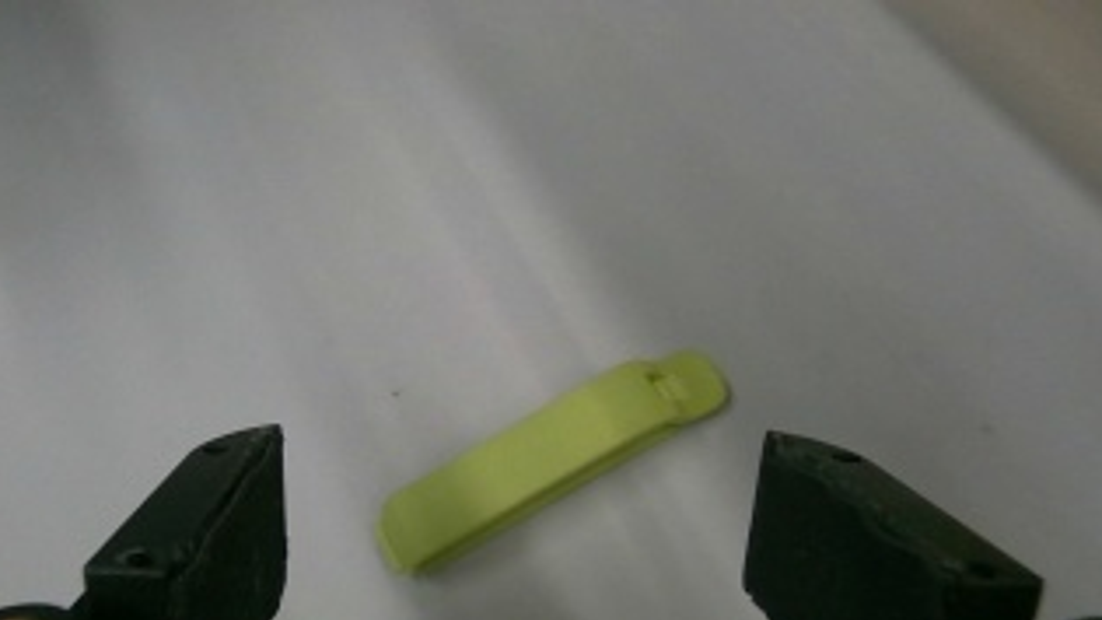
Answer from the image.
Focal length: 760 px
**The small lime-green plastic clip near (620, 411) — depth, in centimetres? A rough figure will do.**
13 cm

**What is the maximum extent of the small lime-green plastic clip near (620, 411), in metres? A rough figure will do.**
0.07 m

